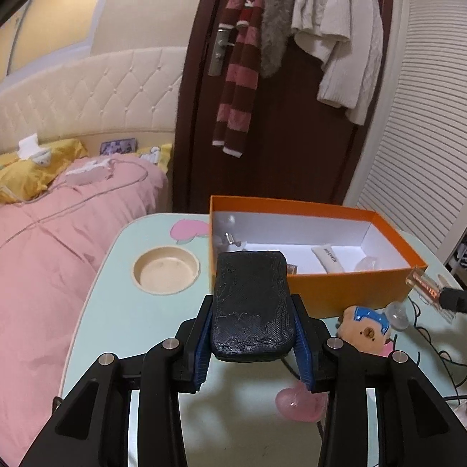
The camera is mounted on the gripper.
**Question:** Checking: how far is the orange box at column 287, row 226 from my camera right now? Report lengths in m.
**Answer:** about 0.278 m

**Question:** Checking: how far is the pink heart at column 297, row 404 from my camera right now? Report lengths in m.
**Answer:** about 0.132 m

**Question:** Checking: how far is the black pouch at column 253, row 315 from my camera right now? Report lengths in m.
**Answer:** about 0.096 m

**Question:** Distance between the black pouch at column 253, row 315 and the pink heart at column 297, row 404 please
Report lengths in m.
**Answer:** about 0.102 m

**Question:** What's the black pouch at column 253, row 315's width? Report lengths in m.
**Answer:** about 0.037 m

